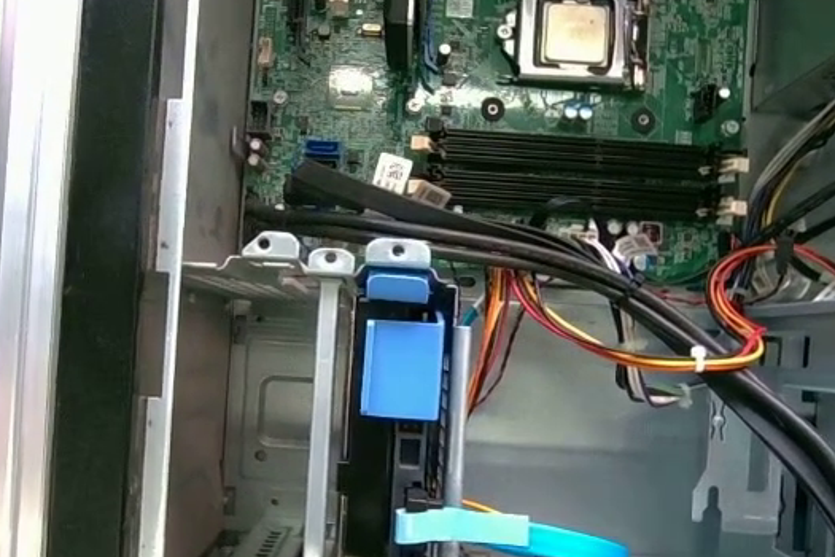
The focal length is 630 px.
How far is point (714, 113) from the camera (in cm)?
31.1
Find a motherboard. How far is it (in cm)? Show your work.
Location: (519, 85)
Endpoints: (251, 97), (743, 118)
Apparent span = √((743 - 251)² + (118 - 97)²) = 492 px
Actual span ≈ 24.5 cm
Distance = focal length × actual span / apparent span = 630 × 24.5 / 492 = 31.4 cm
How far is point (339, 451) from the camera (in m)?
0.175
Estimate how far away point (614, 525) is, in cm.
32.6
